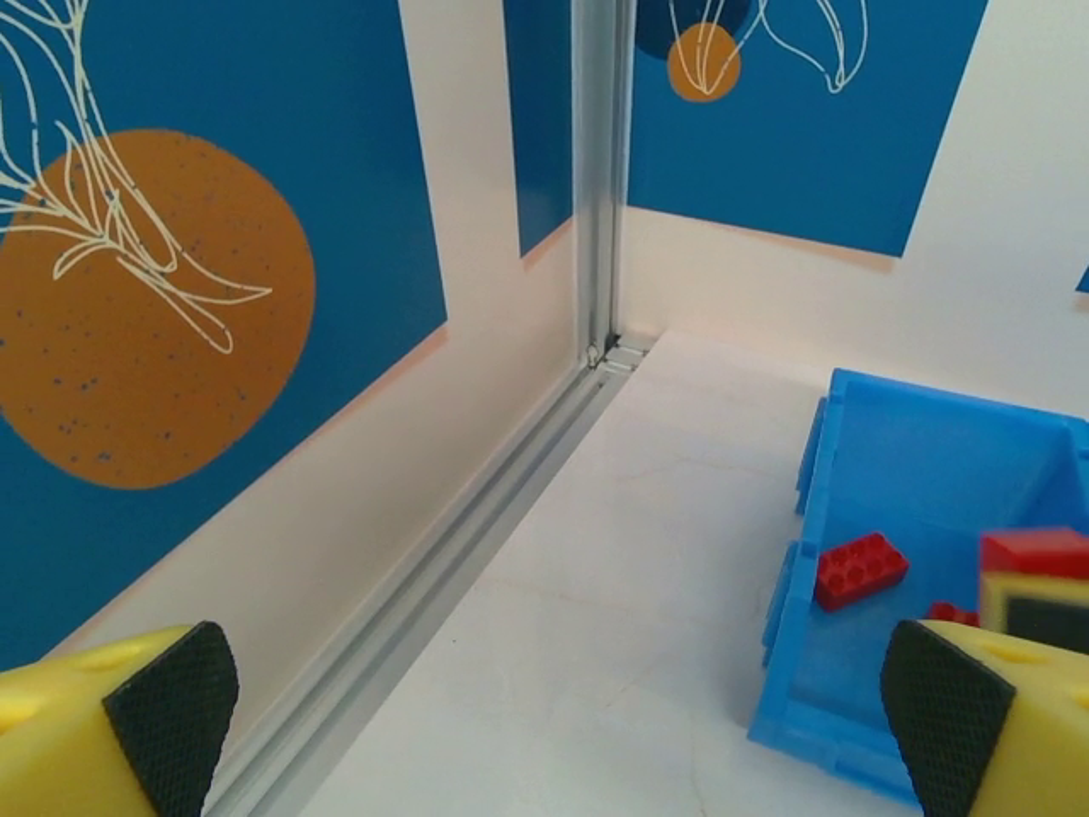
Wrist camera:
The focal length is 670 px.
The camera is 39.2 cm above the work surface.
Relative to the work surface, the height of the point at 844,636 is 0.0 cm.
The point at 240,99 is 31.8 cm above the work surface.
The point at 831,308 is 6.6 cm above the work surface.
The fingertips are 30.6 cm off the work surface.
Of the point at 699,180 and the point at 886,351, the point at 886,351 is lower.
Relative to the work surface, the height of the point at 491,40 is 30.4 cm.
